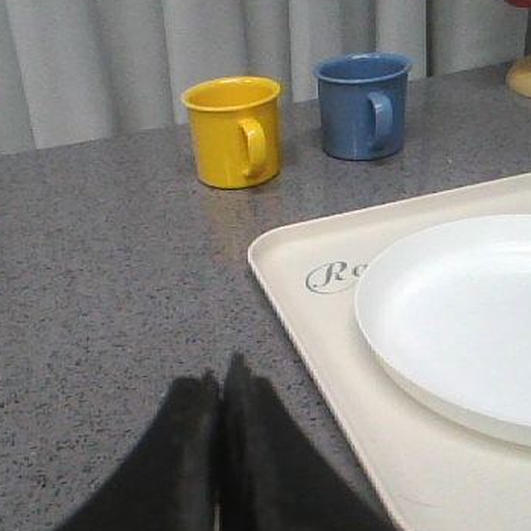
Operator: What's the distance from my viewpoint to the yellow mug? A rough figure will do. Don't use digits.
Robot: fifty-seven centimetres
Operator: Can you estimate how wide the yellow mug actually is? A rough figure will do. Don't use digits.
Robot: seven centimetres
